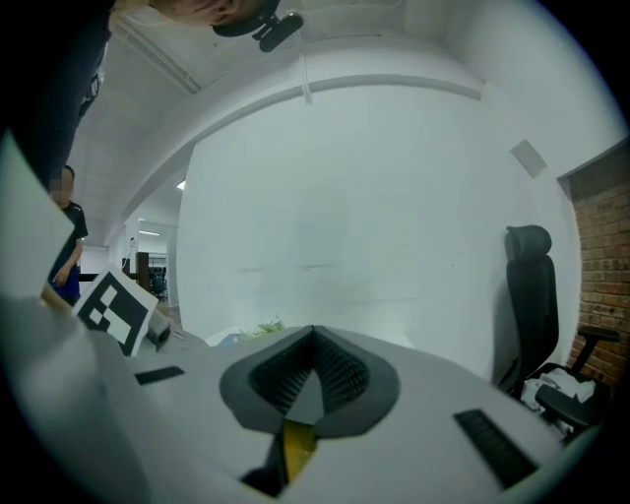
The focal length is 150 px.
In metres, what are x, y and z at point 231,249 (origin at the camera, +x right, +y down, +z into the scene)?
(-0.419, -0.014, 0.669)

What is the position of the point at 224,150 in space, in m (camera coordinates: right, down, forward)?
(-0.584, -0.646, 0.739)

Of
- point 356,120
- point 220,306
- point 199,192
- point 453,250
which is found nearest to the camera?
point 453,250

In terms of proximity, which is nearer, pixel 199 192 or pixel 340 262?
pixel 340 262

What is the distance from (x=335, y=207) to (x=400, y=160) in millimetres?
352

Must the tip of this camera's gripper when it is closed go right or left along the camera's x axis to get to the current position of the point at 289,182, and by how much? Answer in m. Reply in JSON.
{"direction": "left", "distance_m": 0.116}

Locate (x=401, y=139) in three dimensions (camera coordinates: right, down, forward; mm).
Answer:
(379, -513, 524)

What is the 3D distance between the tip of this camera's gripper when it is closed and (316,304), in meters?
0.49

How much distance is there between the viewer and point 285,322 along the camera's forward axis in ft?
1.94

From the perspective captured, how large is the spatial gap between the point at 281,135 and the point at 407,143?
621 millimetres

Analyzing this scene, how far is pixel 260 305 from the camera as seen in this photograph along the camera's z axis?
24.42 inches

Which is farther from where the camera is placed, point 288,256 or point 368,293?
point 288,256

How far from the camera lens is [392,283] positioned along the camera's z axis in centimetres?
51.5

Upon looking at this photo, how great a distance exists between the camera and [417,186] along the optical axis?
0.51 m

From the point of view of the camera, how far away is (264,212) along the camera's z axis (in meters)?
0.64

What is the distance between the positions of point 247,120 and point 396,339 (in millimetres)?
1418

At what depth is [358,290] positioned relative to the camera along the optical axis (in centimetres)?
54.0

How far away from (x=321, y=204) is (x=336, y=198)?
6.4 cm

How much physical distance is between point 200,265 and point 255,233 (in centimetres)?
42.7

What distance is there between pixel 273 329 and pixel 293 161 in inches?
27.89

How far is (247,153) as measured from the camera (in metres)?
0.69

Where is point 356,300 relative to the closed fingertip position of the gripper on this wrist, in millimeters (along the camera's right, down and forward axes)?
(157, 131, 433)

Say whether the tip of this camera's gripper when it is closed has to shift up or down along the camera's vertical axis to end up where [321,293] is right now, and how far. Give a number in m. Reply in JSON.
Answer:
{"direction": "down", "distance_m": 0.109}

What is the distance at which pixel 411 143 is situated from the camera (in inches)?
20.19

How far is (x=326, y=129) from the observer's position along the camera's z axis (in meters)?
0.60

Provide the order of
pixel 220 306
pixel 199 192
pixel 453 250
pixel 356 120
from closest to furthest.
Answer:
1. pixel 453 250
2. pixel 356 120
3. pixel 220 306
4. pixel 199 192

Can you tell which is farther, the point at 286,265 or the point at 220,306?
the point at 220,306
